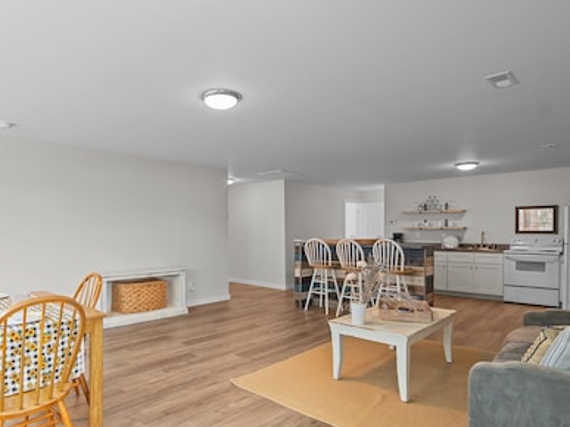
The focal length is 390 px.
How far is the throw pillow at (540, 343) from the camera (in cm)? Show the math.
Opposite edges: (522, 361), (563, 327)
Real span ≈ 32.8 cm
Span in the image = √((563 − 522)² + (361 − 327)²) = 53 px
Distance = focal length × real span ÷ span in the image = 390 × 32.8 ÷ 53 = 241.4 cm
